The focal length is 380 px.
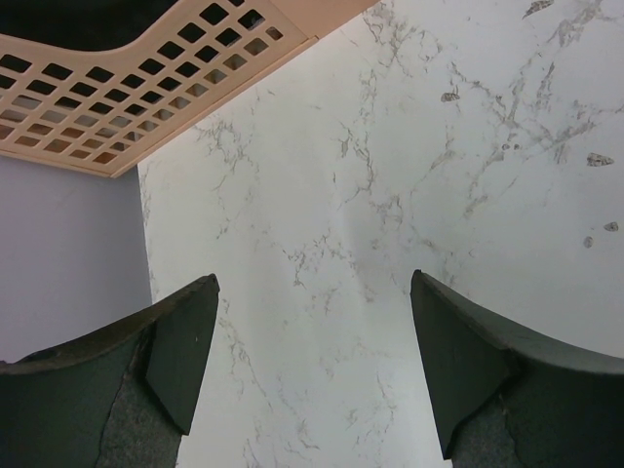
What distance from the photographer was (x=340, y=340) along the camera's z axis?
25.1 cm

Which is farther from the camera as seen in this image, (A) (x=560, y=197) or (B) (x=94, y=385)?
(A) (x=560, y=197)

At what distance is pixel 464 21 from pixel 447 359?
0.208 meters

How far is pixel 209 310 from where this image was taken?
0.136 metres

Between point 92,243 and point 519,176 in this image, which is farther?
point 92,243

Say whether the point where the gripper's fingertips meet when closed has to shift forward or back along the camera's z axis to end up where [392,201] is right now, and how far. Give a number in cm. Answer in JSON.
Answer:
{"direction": "forward", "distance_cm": 9.1}

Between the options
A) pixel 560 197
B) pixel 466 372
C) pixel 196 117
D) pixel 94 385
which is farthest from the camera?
pixel 196 117

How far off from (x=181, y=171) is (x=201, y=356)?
0.251m

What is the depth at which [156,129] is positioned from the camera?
334mm

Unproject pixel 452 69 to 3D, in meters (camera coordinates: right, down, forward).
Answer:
(0.081, -0.099, 0.228)

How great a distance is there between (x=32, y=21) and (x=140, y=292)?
0.257m

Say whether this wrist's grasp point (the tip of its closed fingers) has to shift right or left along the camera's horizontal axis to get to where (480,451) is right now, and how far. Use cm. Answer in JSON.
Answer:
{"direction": "right", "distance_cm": 3.9}

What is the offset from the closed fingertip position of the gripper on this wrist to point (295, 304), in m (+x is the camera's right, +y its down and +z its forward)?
(-0.014, 0.031, 0.122)

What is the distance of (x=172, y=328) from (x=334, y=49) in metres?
0.236

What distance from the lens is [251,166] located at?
0.302m

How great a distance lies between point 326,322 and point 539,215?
0.143 metres

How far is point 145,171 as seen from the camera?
0.367 metres

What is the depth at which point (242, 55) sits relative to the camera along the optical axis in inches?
10.82

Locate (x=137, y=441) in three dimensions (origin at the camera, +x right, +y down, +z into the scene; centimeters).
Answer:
(-3.9, 4.5, 8.3)

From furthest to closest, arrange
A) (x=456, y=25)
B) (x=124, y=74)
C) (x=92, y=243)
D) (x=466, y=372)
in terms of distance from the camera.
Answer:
1. (x=92, y=243)
2. (x=124, y=74)
3. (x=456, y=25)
4. (x=466, y=372)

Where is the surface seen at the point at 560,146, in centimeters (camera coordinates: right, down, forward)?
(12.6, -4.6, 19.7)

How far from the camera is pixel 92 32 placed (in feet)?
0.777

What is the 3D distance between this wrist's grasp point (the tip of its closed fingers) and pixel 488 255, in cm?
11.4

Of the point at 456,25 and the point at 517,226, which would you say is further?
the point at 456,25

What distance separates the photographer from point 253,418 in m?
0.282

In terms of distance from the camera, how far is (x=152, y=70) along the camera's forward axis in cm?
26.9

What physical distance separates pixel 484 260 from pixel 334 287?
0.095 m
